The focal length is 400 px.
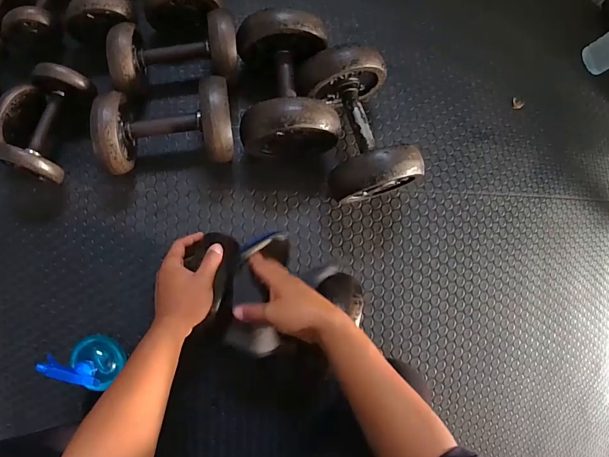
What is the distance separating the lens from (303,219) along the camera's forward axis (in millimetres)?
695

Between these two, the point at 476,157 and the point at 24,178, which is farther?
the point at 476,157

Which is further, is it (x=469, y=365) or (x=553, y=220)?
(x=553, y=220)

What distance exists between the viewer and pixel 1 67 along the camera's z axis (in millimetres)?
614

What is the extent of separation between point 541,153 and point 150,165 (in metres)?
0.858

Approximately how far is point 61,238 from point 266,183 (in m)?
0.390

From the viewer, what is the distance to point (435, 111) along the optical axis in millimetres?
765

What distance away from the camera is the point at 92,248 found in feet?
2.066

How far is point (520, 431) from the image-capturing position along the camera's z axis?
71.2 cm

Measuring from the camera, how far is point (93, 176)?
646 mm

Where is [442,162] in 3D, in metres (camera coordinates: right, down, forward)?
(0.281, -0.129, 0.753)

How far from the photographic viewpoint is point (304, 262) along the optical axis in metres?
0.684

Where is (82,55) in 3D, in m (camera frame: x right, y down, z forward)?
(-0.451, -0.372, 0.682)

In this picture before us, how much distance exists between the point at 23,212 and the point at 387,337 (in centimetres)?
72.1

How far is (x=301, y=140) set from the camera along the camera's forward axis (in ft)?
2.008

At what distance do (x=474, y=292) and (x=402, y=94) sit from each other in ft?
1.351

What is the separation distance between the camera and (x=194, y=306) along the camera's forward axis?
46.5 centimetres

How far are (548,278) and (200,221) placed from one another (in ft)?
2.476

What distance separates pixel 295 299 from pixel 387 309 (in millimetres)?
302

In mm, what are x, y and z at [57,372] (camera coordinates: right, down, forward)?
(-334, 206, 446)
